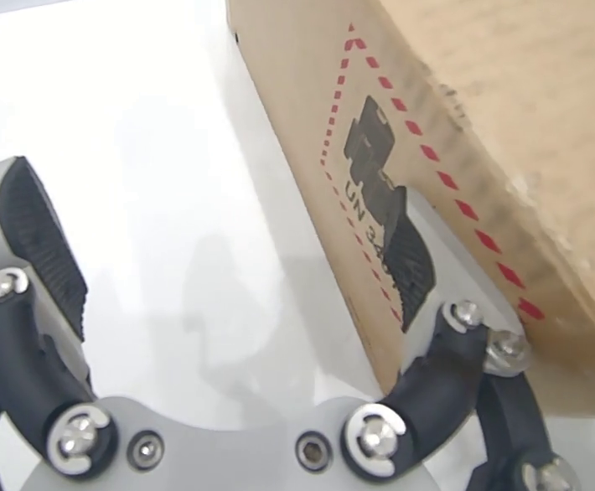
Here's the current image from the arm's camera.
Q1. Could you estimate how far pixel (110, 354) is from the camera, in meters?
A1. about 0.22 meters

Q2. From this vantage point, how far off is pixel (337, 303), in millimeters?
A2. about 240 millimeters

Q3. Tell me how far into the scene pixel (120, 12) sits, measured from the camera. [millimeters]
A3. about 300 millimeters

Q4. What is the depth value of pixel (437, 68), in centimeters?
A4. about 9 centimeters

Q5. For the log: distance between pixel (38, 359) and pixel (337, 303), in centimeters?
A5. about 18 centimeters

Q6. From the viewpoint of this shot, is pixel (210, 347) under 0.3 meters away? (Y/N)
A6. Y

